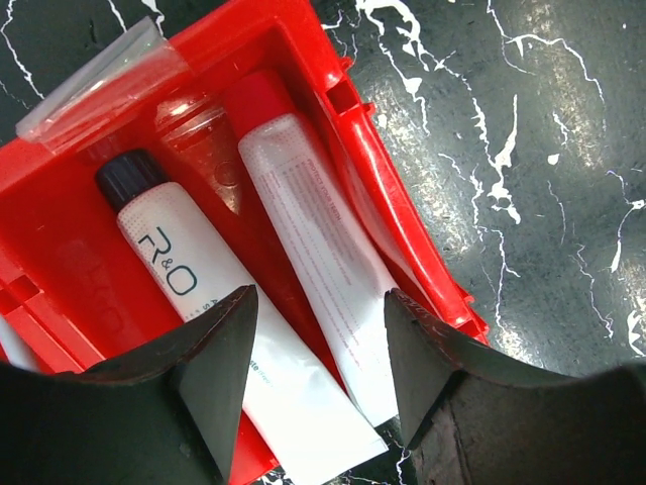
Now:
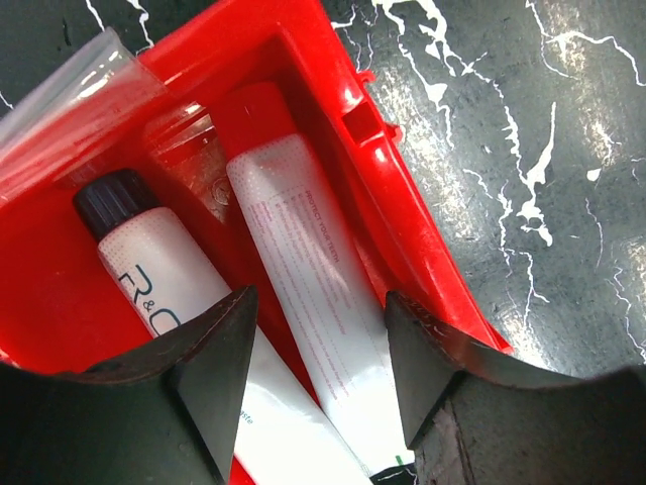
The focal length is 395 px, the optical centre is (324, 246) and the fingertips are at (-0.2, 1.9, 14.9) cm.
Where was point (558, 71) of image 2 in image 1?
[517, 67]
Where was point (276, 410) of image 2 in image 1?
[280, 364]
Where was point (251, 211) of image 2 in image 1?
[262, 180]
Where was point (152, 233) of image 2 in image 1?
[168, 203]
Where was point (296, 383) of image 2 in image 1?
[296, 336]
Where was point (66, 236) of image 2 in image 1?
[90, 206]
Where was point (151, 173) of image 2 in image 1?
[163, 155]
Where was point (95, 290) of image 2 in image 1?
[113, 255]
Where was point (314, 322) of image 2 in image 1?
[323, 276]
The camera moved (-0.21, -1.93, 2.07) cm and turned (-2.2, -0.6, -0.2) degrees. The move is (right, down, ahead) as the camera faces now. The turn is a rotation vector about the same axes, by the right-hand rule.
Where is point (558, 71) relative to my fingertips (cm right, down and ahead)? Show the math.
Match in image 1: (517, 67)
Lens distortion: small
Corrected for the turn = (517, 67) rotated by (2.2, 0.6, 0.2) degrees = (526, 48)
Parallax in x = 526 - 558 = -32 px
Pixels from centre = 526 - 324 = 202 px
Depth = (focal length * move right - pixels from centre * move ahead) / parallax = (395 * (-0.21) - 202 * 2.07) / (-32) = (-82.95 - 418.14) / (-32) = -501.09 / (-32) = 15.7 cm
Right of the camera: about 9.4 cm
Down from the camera: about -7.1 cm
From the fingertips = (right, down, depth) - fingertips = (9.4, -7.1, 15.7) - (-0.2, 1.9, 14.9) = (9.6, -9.0, 0.8) cm
Between the fingers? no
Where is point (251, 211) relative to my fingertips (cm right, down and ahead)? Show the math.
Match in image 1: (262, 180)
Lens distortion: small
Corrected for the turn = (262, 180) rotated by (2.2, 0.6, 0.2) degrees = (266, 164)
Parallax in y = 164 - 211 = -47 px
Pixels from centre = 164 - 246 = -82 px
Depth = (focal length * move down - pixels from centre * move ahead) / parallax = (395 * (-1.93) - (-82) * 2.07) / (-47) = (-762.35 - (-169.74)) / (-47) = -592.61 / (-47) = 12.6 cm
Right of the camera = (x - centre x) * depth / focal length = (251 - 324) * 12.6 / 395 = -2.3 cm
Down from the camera = (y - centre y) * depth / focal length = (211 - 246) * 12.6 / 395 = -1.1 cm
From the fingertips = (right, down, depth) - fingertips = (-2.3, -1.1, 12.6) - (-0.2, 1.9, 14.9) = (-2.1, -3.0, -2.3) cm
Between the fingers? no
